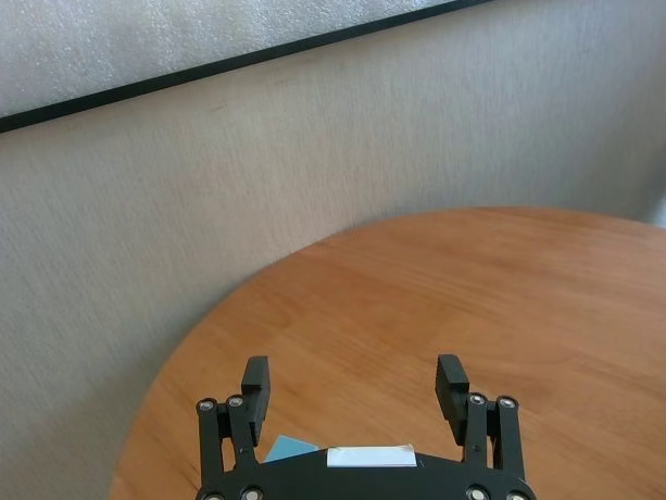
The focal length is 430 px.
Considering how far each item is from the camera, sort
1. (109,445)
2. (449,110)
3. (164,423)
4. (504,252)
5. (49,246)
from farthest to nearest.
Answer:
(449,110) → (109,445) → (504,252) → (49,246) → (164,423)

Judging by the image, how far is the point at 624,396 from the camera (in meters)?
0.306

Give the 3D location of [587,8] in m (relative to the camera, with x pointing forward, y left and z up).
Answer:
(0.711, -0.421, 0.400)

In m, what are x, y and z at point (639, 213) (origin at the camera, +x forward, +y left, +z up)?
(1.096, -0.785, 0.093)

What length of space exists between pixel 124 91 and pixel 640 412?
0.482 metres

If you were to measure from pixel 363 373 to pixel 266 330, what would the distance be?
12.3 centimetres

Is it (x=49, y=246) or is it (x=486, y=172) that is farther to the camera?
(x=486, y=172)

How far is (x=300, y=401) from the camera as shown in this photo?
35.5 cm

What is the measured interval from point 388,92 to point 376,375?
0.375 m

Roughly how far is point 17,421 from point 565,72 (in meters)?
0.944

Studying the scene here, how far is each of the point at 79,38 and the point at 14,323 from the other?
0.285 m

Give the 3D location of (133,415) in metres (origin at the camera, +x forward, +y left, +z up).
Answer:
(0.531, 0.254, -0.210)

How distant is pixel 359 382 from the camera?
1.190 ft

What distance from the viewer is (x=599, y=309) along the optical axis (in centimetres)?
38.2

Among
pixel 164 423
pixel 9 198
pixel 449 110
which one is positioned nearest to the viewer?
pixel 164 423

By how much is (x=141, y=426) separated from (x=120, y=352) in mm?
160

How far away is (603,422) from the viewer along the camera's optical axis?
29.1cm

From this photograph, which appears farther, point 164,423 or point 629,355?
point 164,423

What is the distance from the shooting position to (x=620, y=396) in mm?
306

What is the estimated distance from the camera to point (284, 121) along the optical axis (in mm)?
503

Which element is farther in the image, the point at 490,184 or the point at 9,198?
the point at 490,184

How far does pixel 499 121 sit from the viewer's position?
2.289ft

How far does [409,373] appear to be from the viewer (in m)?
0.361
